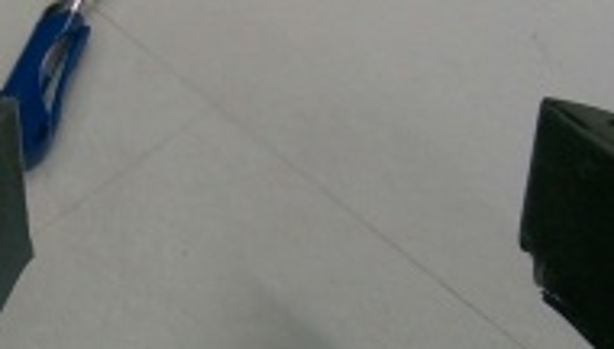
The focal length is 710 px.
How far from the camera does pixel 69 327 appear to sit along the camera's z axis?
140 mm

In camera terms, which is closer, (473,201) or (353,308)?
(353,308)

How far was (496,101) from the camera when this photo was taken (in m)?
0.196

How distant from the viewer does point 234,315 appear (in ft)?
0.486

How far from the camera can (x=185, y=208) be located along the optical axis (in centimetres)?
16.1

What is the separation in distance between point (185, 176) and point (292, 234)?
0.029 m

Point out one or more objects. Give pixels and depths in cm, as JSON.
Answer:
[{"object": "pen", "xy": [82, 8], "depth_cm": 18.7}]

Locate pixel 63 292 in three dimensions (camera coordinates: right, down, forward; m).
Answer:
(-0.051, 0.025, 0.144)

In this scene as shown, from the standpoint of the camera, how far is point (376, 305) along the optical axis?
15.5 cm

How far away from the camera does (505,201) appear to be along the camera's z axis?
176mm

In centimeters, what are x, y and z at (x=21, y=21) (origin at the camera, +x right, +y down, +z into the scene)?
(-8.1, -4.3, 18.8)

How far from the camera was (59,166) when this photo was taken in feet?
0.531

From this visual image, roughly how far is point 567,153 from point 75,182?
4.32 inches

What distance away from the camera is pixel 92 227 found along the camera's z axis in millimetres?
154

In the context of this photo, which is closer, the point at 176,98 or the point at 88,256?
the point at 88,256

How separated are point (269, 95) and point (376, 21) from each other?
45mm

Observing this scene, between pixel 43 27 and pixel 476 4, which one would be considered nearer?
pixel 43 27
